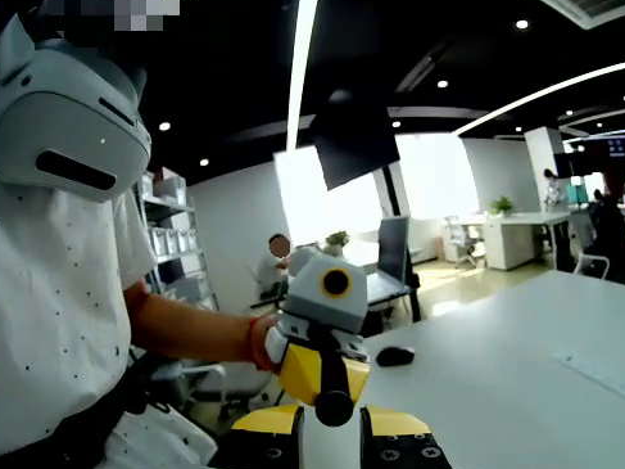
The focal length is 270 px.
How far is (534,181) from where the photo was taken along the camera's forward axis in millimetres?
4734

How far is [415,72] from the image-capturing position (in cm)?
311.3

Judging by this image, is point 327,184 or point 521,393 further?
point 327,184

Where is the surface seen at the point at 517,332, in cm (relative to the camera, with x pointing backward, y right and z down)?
(-55.3, 56.0, 24.1)

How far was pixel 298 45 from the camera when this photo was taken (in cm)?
191.9

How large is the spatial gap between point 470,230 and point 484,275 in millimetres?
1107

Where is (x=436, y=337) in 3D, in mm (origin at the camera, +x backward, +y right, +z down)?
(-681, 357, 284)

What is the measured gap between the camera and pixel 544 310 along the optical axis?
1.970 ft

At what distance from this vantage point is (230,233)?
4.249 metres

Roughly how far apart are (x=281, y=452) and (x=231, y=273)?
437.0 cm

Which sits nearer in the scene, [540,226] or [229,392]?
[229,392]

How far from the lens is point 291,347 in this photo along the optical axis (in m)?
0.159

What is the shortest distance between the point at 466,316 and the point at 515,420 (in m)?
0.496

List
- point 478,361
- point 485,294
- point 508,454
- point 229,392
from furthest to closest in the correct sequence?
point 485,294 > point 229,392 > point 478,361 > point 508,454

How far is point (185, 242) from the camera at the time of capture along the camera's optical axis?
8.721ft

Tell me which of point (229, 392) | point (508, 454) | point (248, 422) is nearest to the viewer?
point (248, 422)

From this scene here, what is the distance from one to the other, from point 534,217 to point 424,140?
8.478ft

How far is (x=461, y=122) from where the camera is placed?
467.8cm

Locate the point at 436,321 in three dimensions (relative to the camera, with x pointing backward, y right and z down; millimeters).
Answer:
(-783, 403, 272)

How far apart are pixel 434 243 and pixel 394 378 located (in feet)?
15.545

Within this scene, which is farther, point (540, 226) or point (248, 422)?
point (540, 226)

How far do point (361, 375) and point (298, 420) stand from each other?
7.3 cm

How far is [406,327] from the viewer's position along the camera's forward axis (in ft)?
2.653
